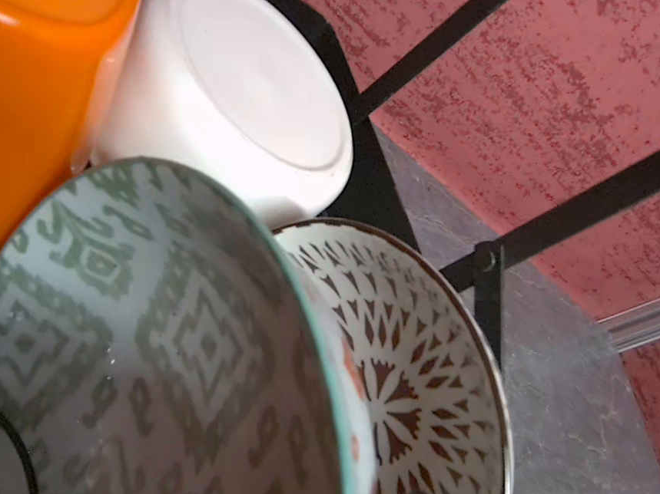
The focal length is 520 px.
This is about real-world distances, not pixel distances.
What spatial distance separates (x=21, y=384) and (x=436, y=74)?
1.309 ft

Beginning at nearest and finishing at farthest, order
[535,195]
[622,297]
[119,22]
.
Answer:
[119,22] < [535,195] < [622,297]

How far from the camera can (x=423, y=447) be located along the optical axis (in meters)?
0.148

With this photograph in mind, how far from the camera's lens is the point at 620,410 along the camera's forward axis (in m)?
0.585

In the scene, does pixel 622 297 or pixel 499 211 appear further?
pixel 622 297

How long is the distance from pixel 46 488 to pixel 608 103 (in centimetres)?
49.9

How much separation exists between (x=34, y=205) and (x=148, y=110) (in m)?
0.048

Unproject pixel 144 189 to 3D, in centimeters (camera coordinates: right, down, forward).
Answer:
(-4.1, -1.2, 11.1)

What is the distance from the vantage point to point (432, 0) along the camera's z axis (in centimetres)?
40.1

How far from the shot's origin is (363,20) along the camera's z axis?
1.353ft

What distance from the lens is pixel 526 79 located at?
453mm

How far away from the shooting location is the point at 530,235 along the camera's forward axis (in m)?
0.207

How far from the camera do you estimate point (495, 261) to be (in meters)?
0.211

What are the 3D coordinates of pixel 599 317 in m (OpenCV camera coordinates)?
(0.369, 0.090, 0.745)

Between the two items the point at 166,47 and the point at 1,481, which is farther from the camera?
the point at 166,47

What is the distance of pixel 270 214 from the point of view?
17.9cm

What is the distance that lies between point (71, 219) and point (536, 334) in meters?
0.471

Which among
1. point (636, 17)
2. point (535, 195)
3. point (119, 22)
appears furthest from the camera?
point (535, 195)

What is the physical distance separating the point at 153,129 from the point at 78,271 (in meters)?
0.051

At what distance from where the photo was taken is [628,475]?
1.696ft

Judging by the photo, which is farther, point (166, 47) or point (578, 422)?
point (578, 422)

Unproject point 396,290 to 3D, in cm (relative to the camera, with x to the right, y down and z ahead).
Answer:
(1.8, 1.1, 15.2)

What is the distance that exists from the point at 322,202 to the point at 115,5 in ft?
0.336
